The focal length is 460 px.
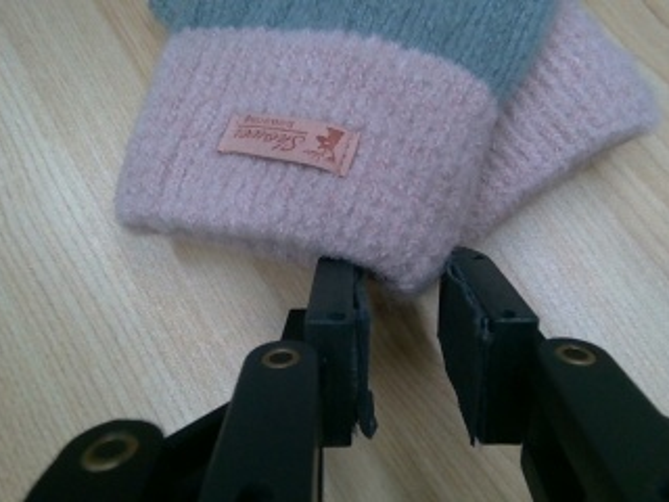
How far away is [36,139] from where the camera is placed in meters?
0.132

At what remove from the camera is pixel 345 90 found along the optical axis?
0.363 feet

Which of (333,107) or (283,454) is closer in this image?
(283,454)

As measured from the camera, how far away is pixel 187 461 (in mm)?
63

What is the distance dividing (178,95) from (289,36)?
3.2cm

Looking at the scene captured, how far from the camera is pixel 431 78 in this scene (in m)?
0.110

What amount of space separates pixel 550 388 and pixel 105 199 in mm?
118

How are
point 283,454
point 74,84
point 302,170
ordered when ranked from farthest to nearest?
point 74,84 → point 302,170 → point 283,454

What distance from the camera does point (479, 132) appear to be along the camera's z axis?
0.355 ft

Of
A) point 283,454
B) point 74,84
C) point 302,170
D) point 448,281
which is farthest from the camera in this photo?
point 74,84

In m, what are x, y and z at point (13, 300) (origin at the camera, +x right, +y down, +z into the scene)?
(-0.082, 0.013, 0.121)

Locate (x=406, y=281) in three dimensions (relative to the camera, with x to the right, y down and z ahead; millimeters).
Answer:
(14, 6, 89)

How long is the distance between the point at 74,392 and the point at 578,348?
0.113 meters

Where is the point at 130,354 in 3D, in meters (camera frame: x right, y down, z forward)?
(-0.051, 0.026, 0.116)

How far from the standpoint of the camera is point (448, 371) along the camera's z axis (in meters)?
0.087

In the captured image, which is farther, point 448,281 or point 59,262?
point 59,262

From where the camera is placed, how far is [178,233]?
0.112 m

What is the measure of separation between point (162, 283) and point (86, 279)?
2.0cm

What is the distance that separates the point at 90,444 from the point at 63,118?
107 millimetres

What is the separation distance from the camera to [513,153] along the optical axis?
11.4cm

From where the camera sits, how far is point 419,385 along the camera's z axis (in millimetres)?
112

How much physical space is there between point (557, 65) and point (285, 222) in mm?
82

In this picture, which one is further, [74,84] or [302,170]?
[74,84]
